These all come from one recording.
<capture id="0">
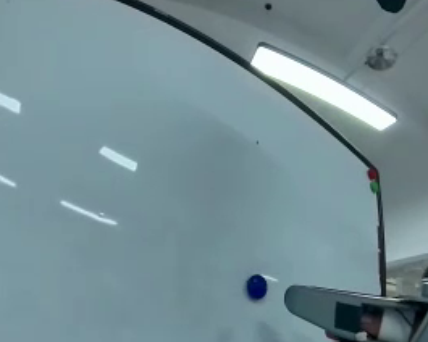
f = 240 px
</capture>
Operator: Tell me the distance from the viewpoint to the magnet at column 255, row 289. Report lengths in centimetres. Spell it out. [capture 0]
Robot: twenty-six centimetres
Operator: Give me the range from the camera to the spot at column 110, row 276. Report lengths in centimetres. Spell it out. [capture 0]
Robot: twenty centimetres
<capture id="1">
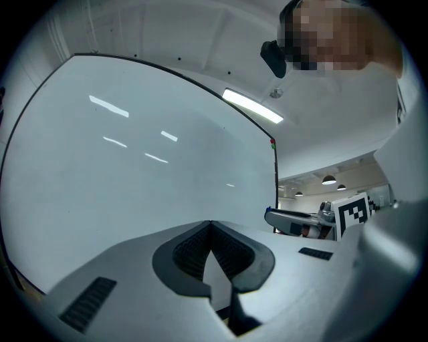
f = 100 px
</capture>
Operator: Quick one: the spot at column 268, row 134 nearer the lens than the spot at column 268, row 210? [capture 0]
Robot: no
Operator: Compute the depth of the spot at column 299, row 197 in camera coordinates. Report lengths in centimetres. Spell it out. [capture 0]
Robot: thirty-six centimetres
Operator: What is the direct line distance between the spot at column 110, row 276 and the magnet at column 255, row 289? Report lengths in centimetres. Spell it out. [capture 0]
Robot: sixteen centimetres
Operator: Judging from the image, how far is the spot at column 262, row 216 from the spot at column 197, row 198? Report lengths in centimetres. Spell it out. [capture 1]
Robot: thirty centimetres
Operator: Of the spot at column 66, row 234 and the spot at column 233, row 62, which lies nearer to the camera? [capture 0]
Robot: the spot at column 66, row 234
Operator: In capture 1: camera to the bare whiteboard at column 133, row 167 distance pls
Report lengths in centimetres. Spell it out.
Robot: eighteen centimetres
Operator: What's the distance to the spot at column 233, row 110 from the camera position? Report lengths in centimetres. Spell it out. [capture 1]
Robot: thirty-nine centimetres
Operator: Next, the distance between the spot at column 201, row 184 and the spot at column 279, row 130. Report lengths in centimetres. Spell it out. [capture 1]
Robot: three hundred twenty-three centimetres
